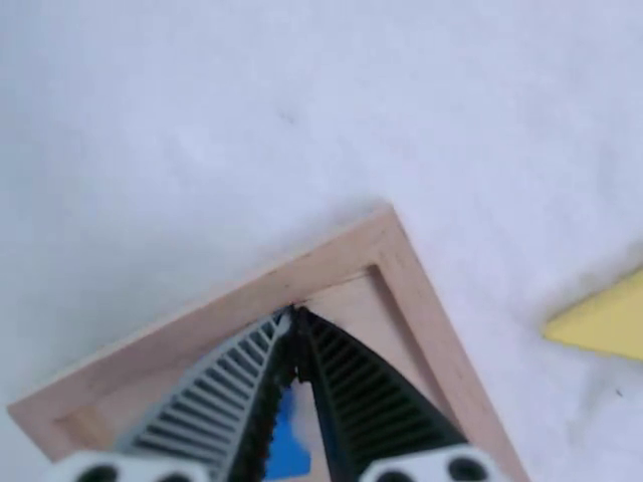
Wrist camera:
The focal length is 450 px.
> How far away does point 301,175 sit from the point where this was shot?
Somewhere near 10.4 cm.
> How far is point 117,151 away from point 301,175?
The distance is about 4.2 cm.
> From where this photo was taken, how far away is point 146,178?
The camera is 10.6 cm from point 146,178.
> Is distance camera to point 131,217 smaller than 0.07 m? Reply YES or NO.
NO
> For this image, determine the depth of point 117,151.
The camera is 10.4 cm from point 117,151.
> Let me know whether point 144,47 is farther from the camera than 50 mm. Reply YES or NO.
YES
